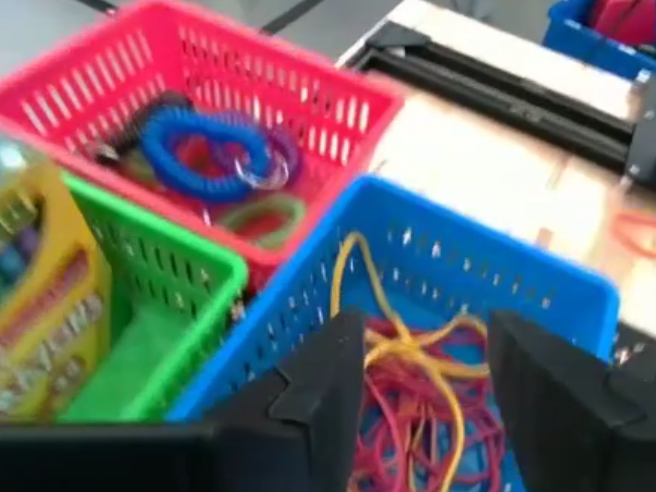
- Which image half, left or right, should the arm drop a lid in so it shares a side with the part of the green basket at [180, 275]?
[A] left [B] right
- A
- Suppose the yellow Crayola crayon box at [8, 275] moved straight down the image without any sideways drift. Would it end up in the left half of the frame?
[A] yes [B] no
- A
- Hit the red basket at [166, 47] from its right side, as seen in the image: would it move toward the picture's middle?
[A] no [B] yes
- A
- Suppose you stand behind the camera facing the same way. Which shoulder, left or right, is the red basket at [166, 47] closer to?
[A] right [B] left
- B
